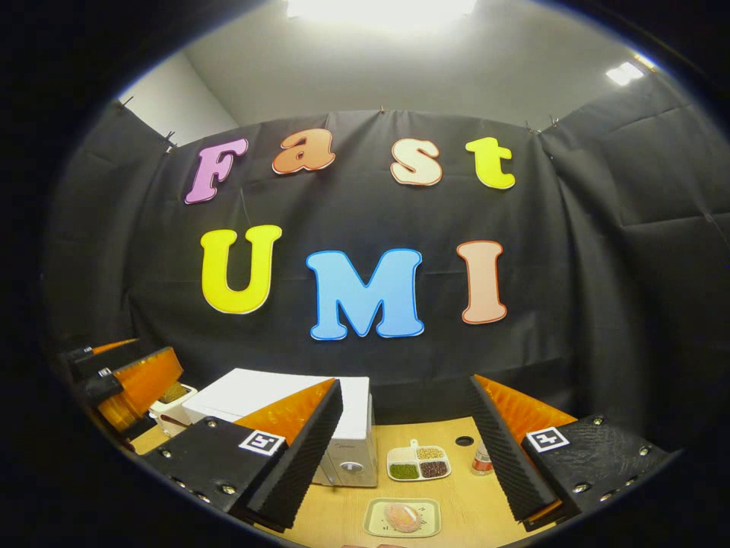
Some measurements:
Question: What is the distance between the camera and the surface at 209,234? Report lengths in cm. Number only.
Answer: 69.6

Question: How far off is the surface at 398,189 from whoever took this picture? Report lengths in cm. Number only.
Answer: 71.3

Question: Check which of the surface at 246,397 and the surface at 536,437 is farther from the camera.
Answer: surface at 246,397

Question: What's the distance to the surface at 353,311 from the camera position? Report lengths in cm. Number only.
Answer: 68.3

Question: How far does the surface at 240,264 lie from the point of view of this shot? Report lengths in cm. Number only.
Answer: 68.9

